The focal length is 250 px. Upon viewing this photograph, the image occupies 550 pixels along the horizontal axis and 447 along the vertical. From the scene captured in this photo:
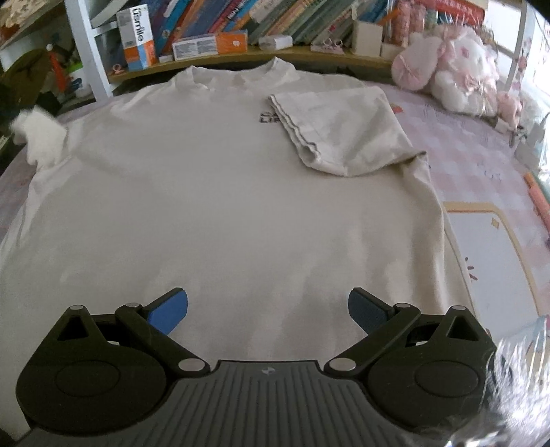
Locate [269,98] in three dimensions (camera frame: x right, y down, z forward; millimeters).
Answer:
(5, -181, 321)

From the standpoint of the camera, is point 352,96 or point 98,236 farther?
point 352,96

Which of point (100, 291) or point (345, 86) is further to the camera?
point (345, 86)

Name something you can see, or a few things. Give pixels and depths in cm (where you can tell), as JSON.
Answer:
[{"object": "cream T-shirt", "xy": [213, 193], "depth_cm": 22.0}, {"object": "white board", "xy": [495, 261]}, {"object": "pink cover", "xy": [474, 144], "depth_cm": 27.2}, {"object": "low wooden shelf", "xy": [241, 57], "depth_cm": 39.4}]

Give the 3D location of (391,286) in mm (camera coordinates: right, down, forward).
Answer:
(85, 39, 158)

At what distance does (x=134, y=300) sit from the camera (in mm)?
160

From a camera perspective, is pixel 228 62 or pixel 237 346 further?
pixel 228 62

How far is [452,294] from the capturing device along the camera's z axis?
0.149 metres

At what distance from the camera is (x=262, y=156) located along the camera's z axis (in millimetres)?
248

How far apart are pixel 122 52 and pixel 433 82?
0.641 meters

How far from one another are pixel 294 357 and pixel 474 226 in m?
0.206

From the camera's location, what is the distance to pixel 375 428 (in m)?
0.034

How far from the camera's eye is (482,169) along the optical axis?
0.238 m

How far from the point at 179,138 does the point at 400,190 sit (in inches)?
9.80

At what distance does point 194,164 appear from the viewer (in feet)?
0.811

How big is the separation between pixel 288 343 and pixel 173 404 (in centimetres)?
10.9

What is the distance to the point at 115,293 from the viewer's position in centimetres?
16.4

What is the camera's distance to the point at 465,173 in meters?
0.233
